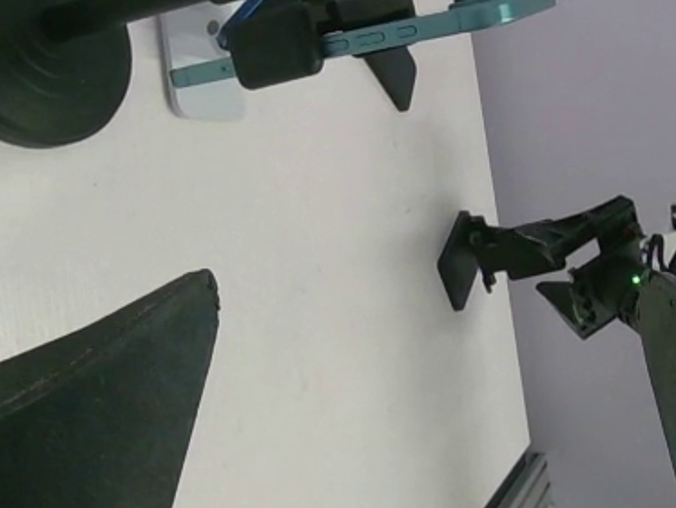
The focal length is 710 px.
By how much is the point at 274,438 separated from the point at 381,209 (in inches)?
9.88

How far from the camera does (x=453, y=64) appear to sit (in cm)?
88.0

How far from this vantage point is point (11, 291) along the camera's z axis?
350 mm

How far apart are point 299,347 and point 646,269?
0.357m

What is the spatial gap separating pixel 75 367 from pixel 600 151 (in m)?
0.935

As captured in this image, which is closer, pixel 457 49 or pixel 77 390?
pixel 77 390

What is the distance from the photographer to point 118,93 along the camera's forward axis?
39.5cm

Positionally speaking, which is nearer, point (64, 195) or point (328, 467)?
point (64, 195)

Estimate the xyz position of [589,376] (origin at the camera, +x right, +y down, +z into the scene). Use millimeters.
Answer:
(356, 174, 980)

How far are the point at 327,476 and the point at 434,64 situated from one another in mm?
485

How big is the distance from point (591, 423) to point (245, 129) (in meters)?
0.723

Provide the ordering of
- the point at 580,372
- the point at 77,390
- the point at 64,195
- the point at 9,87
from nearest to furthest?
the point at 77,390 < the point at 9,87 < the point at 64,195 < the point at 580,372

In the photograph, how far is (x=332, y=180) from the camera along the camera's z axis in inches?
23.68

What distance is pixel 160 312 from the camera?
124mm

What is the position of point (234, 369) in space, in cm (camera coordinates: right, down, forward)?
(-6.5, 7.3, 47.6)

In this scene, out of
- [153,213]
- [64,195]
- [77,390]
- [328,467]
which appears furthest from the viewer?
[328,467]

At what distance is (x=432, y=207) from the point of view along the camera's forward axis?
2.547 feet

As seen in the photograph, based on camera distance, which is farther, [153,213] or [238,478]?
[238,478]

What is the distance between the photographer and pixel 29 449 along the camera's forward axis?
0.088 meters

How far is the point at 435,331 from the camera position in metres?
0.748

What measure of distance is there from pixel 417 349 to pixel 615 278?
0.207 metres

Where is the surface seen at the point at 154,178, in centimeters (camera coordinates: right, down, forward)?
(-10.5, -4.4, 43.0)

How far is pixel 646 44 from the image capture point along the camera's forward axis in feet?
2.902
